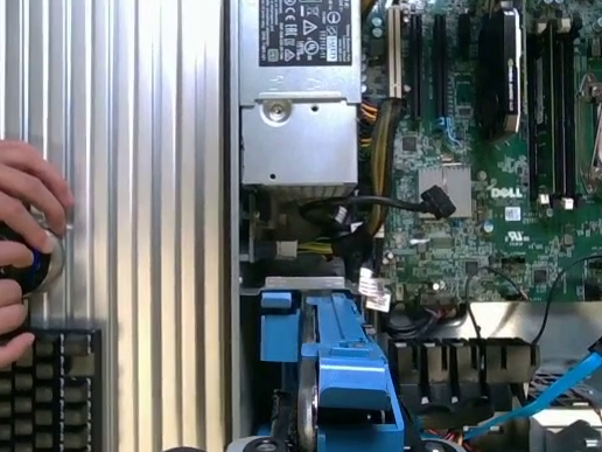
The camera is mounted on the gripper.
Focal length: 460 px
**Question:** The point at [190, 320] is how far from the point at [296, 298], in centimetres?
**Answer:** approx. 19.1 centimetres

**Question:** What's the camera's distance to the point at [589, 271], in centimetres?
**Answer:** approx. 39.0 centimetres

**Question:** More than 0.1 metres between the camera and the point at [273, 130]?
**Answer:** yes

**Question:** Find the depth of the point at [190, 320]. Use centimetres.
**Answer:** approx. 41.8 centimetres

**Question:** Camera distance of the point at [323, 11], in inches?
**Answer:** approx. 9.9 inches

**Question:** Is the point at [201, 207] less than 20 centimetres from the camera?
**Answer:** no

